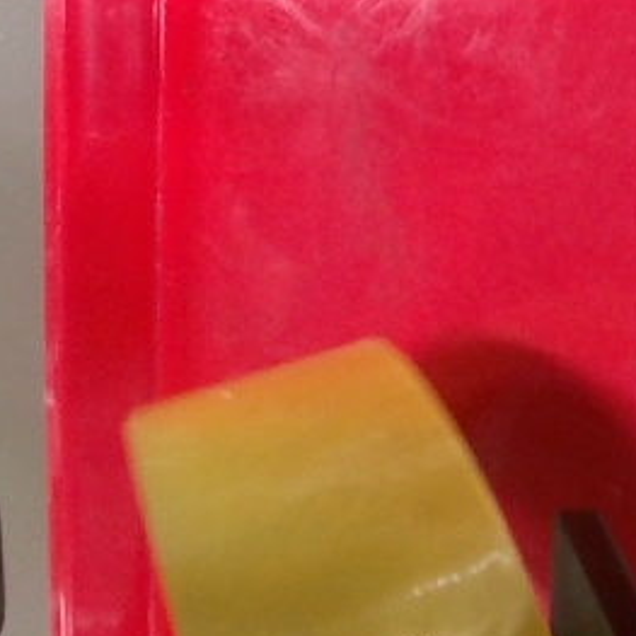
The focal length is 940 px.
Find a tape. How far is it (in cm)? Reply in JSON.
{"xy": [342, 576], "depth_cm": 14.4}
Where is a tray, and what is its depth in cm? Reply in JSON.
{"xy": [584, 141], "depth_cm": 17.8}
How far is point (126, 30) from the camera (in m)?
0.290
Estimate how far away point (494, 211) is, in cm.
19.6
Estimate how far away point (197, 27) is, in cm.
27.8
